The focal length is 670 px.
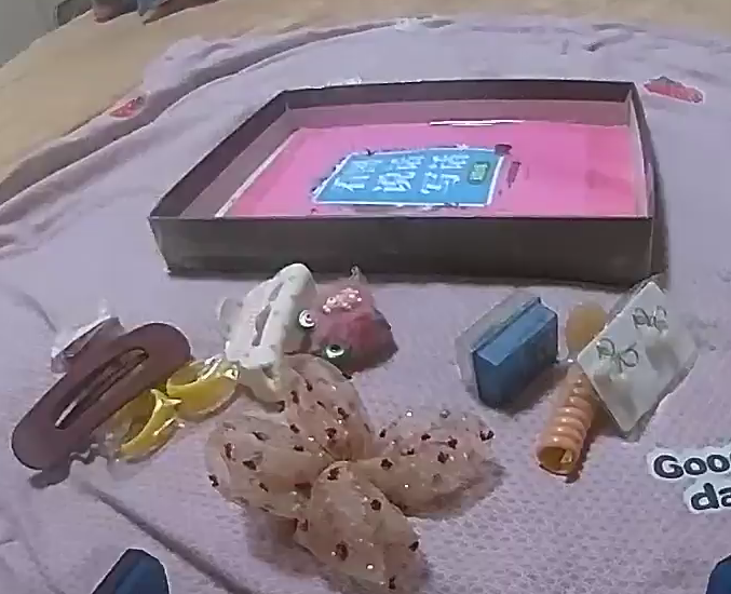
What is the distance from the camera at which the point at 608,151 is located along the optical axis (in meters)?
0.460

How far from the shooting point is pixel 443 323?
0.333 m

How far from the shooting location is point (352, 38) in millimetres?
770

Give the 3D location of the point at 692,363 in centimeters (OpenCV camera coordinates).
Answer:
(15.0, 2.8, 27.7)

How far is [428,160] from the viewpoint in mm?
477

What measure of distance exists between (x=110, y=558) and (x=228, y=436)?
81mm

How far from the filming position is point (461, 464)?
248 mm

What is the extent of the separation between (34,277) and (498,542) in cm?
39.5

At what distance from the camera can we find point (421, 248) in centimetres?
35.8

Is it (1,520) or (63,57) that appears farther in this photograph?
(63,57)

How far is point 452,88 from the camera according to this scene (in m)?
0.531

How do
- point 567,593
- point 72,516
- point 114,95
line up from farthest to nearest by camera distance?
point 114,95 → point 72,516 → point 567,593

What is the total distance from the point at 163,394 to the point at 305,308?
0.277 feet

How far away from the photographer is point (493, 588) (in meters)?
0.214

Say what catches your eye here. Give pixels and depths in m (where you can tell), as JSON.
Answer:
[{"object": "small blue box", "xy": [510, 348], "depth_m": 0.276}, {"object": "brown hair clip", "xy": [99, 393], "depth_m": 0.312}, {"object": "shallow brown box", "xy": [413, 261], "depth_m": 0.366}, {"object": "sheer dotted scrunchie", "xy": [348, 477], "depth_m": 0.234}, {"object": "orange spiral tie", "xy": [569, 429]}]

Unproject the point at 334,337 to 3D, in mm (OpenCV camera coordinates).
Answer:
(-15, 19, 315)

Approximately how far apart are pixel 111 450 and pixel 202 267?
0.148 metres

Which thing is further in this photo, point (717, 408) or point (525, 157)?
point (525, 157)
